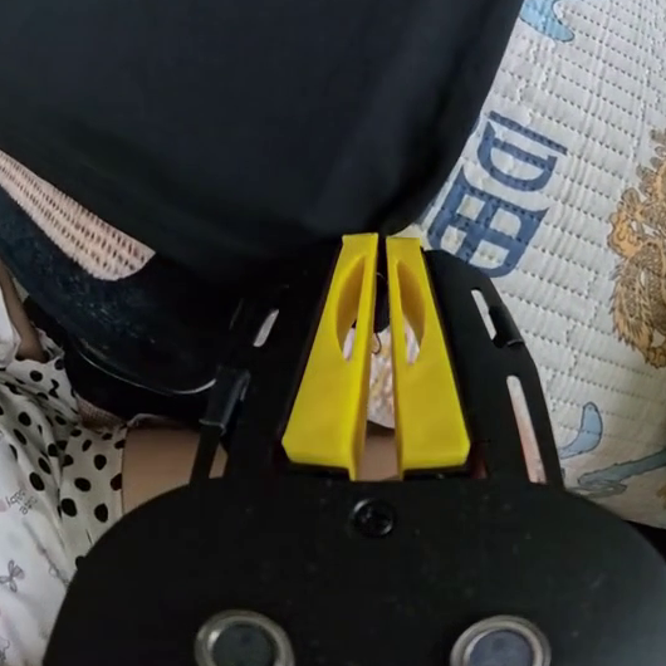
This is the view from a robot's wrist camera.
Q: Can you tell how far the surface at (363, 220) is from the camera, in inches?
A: Looks like 9.8 inches.
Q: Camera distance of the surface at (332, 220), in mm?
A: Close to 247 millimetres.
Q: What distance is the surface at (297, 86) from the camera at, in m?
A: The camera is 0.215 metres from the surface at (297, 86).
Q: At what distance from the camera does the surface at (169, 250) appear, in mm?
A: Depth: 279 millimetres.
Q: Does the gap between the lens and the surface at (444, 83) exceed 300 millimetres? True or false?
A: false
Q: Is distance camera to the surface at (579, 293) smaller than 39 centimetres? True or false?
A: true
